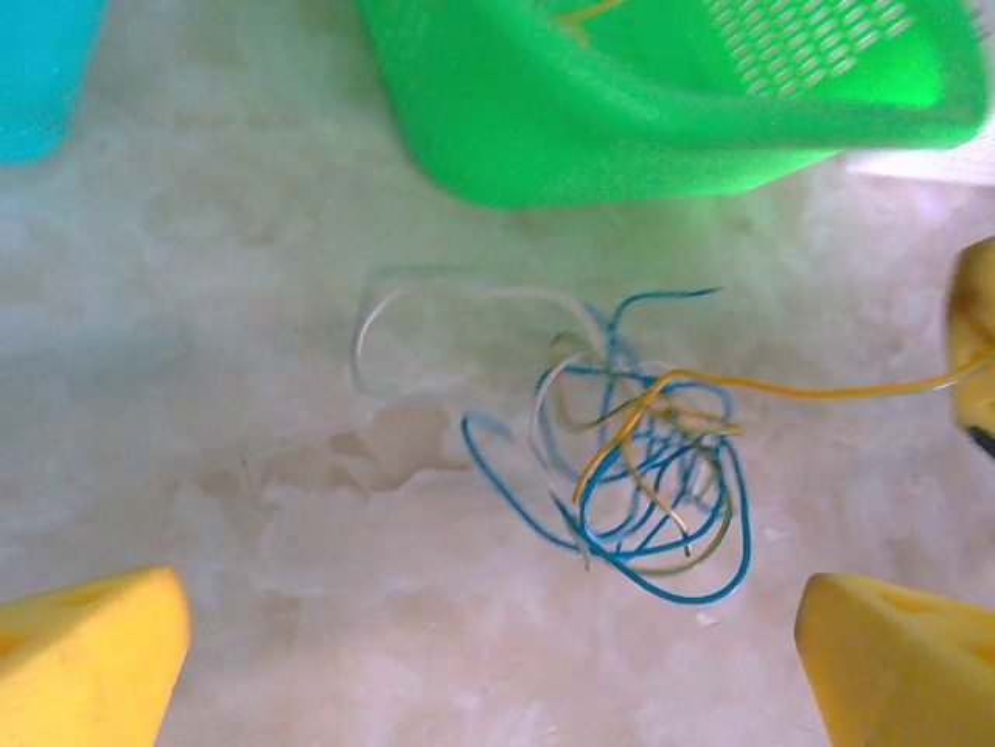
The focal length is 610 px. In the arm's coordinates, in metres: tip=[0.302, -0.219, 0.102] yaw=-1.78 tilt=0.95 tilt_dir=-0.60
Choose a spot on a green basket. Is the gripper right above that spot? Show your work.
Green basket: pixel (622, 109)
Spot straight below the gripper: (338, 615)
Gap right in the image ≈ 0.027 m
Gap up in the image ≈ 0.104 m
Image right, in the arm's axes = (cos(yaw), sin(yaw)) = (cos(-1.78), sin(-1.78)) = (-0.208, -0.978)
Image up, in the arm's axes = (-sin(yaw), cos(yaw)) = (0.978, -0.208)
Move = gap right · image right + gap up · image up = 0.027 · (-0.208, -0.978) + 0.104 · (0.978, -0.208) = (0.096, -0.048) m
New position = tip + move = (0.302, -0.219) + (0.096, -0.048) = (0.398, -0.267) m
Distance to move = √(0.096² + (-0.048)²) = 0.107 m
Lined up (within 0.02 m)? 0.107 ≥ 0.02, so no
